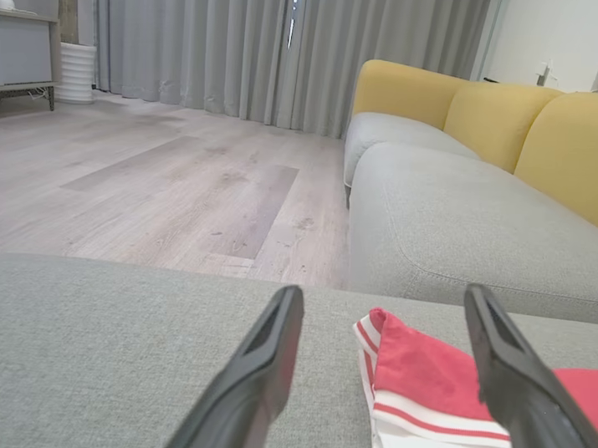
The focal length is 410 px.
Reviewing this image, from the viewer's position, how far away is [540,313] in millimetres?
513

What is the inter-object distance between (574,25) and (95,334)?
7.585ft

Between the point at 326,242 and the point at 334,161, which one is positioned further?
the point at 334,161

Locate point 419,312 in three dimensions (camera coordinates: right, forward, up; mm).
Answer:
(110, 359, -81)

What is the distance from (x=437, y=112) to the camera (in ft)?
8.545

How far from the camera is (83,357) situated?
255mm

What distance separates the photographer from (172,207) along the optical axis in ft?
5.038

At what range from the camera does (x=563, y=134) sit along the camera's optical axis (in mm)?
1208

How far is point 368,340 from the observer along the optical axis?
0.778ft

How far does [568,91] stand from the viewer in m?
1.735

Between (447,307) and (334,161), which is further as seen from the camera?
(334,161)

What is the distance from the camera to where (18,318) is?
0.290 metres

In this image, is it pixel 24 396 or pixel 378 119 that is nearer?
pixel 24 396

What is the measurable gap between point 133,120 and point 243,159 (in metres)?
0.894

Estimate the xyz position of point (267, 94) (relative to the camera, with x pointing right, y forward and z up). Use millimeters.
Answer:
(-240, 3570, 1051)

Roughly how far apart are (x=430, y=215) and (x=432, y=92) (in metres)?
2.155

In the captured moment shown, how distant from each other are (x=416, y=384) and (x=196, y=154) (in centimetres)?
220.4

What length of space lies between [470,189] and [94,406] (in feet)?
2.741

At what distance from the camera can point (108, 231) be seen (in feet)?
4.210

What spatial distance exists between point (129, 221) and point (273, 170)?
38.23 inches

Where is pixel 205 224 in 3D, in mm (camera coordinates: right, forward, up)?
(-297, 1424, -5)

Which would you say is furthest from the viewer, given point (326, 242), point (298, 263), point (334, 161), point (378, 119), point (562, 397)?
point (334, 161)

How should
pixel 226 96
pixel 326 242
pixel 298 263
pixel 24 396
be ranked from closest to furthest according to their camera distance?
1. pixel 24 396
2. pixel 298 263
3. pixel 326 242
4. pixel 226 96
